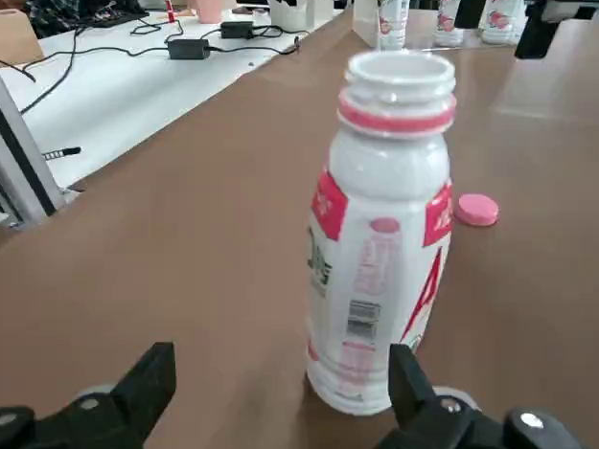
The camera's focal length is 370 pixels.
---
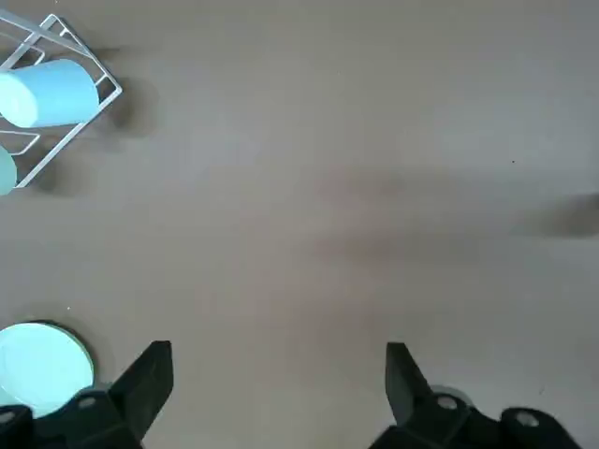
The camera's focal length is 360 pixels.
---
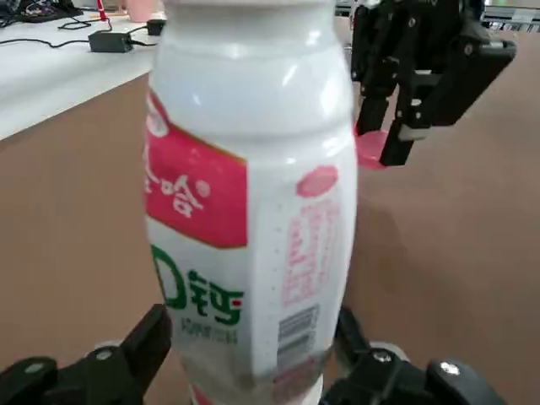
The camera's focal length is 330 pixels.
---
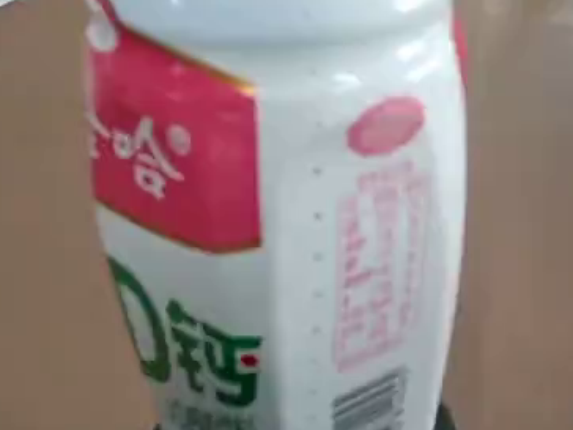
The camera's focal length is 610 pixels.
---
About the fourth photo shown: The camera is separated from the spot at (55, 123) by 0.379 metres.
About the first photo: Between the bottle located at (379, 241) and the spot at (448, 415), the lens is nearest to the spot at (448, 415).
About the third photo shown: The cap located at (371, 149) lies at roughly 0.285 metres from the camera.
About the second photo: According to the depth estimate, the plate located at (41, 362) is 0.612 metres from the camera.
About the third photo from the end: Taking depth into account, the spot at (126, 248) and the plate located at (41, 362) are 0.254 metres apart.
